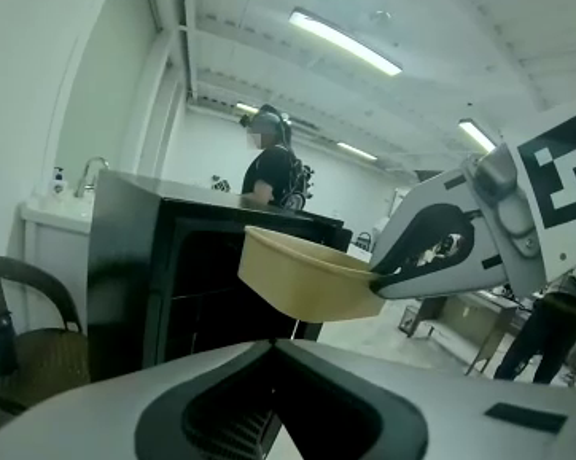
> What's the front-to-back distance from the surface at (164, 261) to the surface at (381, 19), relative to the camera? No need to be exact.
1.1 metres.
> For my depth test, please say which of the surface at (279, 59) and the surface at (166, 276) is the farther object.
The surface at (279, 59).
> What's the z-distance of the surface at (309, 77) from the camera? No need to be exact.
3.2 metres.
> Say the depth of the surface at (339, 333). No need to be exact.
2.1 metres.
